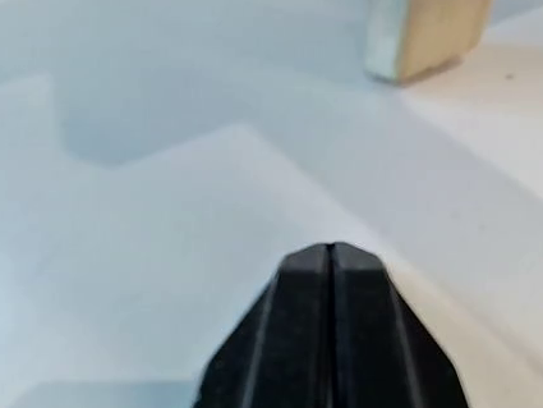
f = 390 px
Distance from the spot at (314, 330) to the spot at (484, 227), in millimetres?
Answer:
About 71 millimetres.
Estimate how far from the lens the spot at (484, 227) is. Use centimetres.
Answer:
About 10.6 centimetres.
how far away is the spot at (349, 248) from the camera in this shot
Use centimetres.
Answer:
About 8.9 centimetres.
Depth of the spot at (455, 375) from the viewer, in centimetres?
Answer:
About 5.6 centimetres.
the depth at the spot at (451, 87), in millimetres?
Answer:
About 141 millimetres.
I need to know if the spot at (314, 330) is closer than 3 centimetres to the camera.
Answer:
No.
